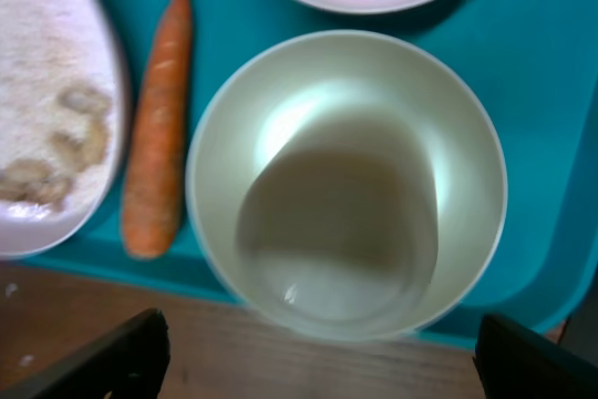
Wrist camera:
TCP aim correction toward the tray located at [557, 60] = 10.3 cm to the right, 6.1 cm up
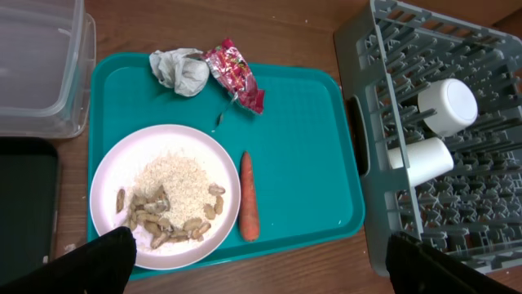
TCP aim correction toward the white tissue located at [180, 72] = 11.0 cm to the left, 0.6 cm up
